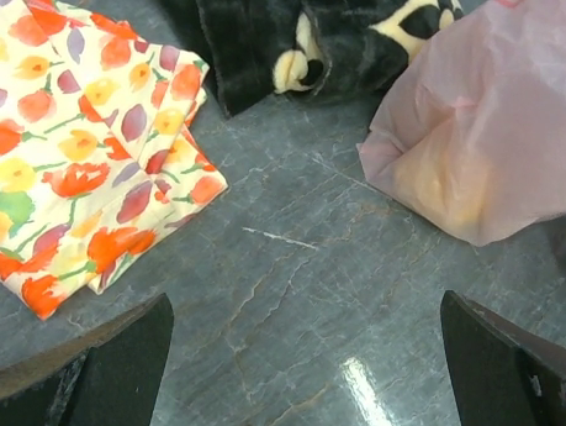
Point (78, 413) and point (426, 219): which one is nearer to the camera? point (78, 413)
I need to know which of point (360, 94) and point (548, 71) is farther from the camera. point (360, 94)
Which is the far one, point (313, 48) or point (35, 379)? point (313, 48)
